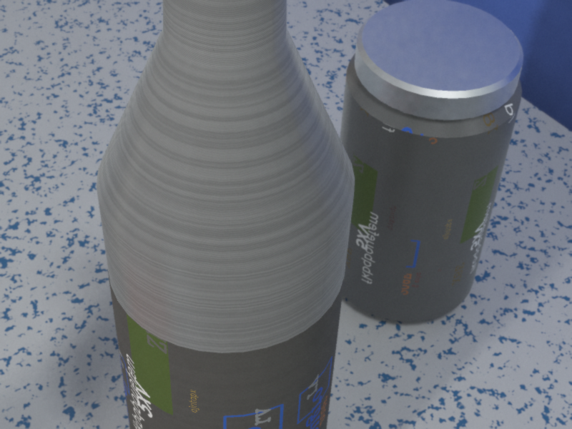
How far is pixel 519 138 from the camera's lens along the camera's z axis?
595mm

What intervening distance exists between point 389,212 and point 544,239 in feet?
0.455

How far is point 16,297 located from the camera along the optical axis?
19.44 inches

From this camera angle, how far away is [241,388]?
30.2 centimetres

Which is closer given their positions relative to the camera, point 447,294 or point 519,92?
point 519,92

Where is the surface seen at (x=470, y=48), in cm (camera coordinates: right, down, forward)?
(7.7, -6.9, 41.0)

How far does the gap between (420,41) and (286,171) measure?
0.573 ft

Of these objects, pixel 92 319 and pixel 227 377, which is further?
pixel 92 319

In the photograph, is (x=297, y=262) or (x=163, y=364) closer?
(x=297, y=262)

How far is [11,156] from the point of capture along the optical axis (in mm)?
567

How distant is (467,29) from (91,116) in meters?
0.264

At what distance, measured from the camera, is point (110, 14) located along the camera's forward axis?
0.672m

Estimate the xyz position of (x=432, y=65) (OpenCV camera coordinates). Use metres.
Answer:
(0.060, -0.061, 0.401)

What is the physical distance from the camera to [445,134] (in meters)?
0.399

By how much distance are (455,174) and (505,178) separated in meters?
0.164

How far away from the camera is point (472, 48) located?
0.410 m

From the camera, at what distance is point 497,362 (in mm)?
476
